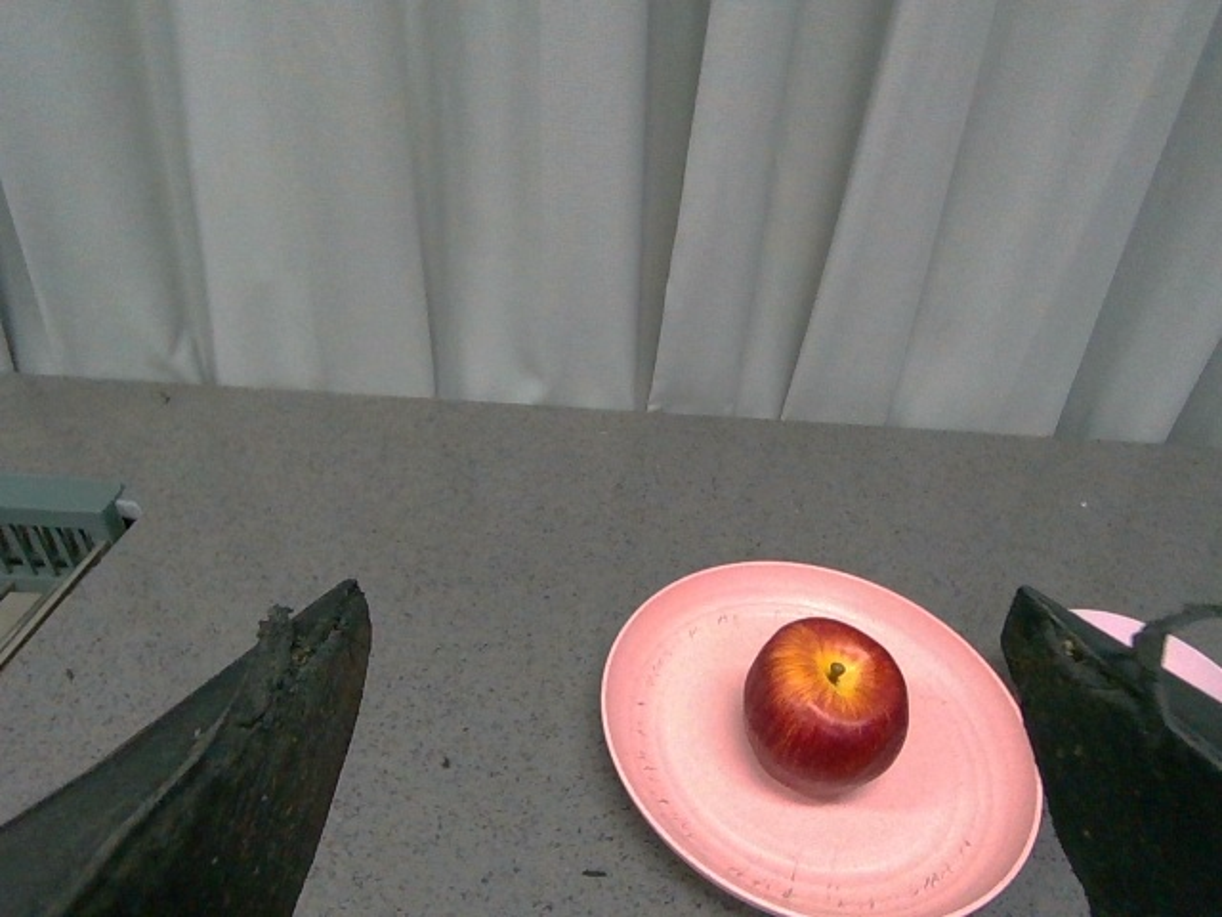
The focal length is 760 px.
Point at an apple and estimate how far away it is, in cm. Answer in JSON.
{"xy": [825, 692], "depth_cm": 35.0}
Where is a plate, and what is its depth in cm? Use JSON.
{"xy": [930, 839], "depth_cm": 36.5}
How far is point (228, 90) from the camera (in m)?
0.56
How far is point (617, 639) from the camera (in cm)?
42.8
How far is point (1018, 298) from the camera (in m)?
0.65
